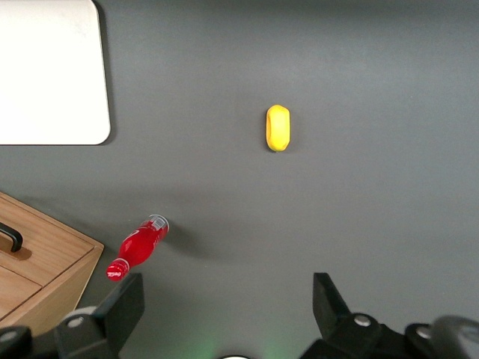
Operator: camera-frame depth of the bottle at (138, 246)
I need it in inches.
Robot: 19.1
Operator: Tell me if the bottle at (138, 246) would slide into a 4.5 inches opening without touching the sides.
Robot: yes
